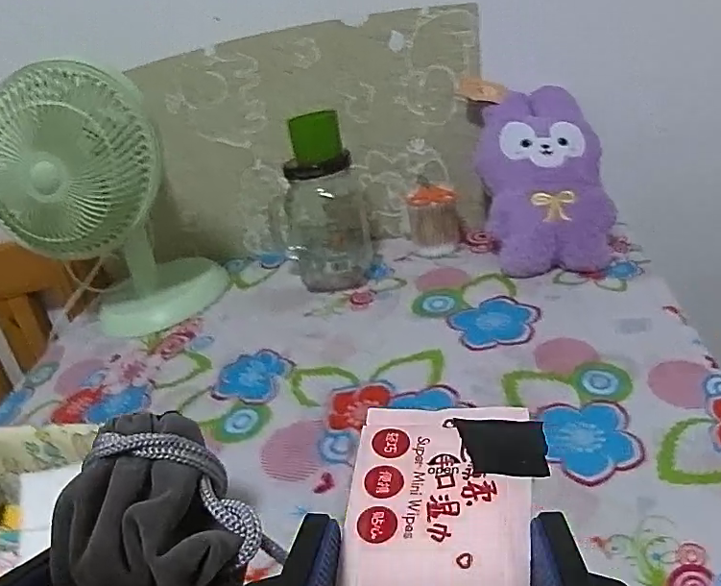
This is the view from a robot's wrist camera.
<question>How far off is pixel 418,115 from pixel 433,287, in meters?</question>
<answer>roughly 0.226 m</answer>
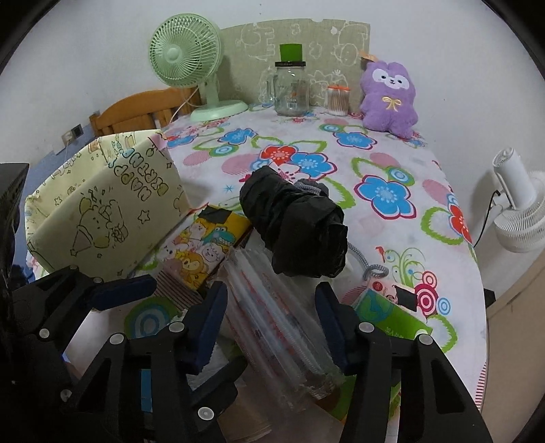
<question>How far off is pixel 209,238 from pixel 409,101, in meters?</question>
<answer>roughly 0.498 m</answer>
